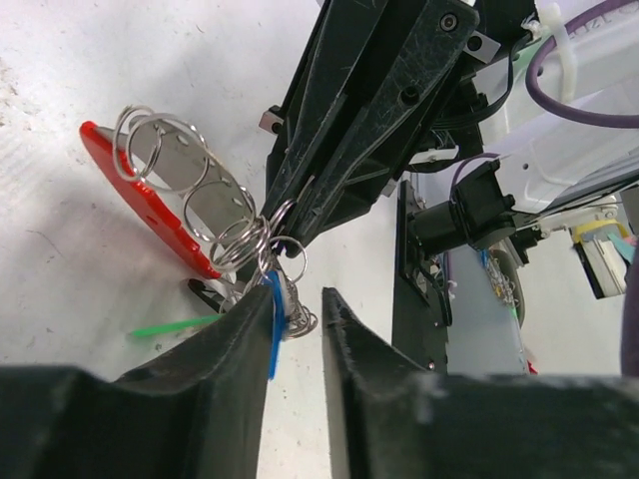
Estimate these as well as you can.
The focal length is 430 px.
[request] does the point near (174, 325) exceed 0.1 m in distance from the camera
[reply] yes
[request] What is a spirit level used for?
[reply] It is used to check whether a surface is level or upright.
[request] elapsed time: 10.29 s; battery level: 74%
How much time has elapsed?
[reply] 10.29 s
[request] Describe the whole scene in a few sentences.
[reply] Dark gripper fingers show along the bottom edge, and black robot arm parts reach in from the upper right over a pale surface. Near the middle is a tangle of silver metal rings, with a red and grey item, a blue strip and a thin green piece around it. The right side has purple cables and some blurry items in the background.
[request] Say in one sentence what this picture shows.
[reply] A black robot arm's gripper is close to a bunch of metal rings with red, blue and green items, above a pale surface.
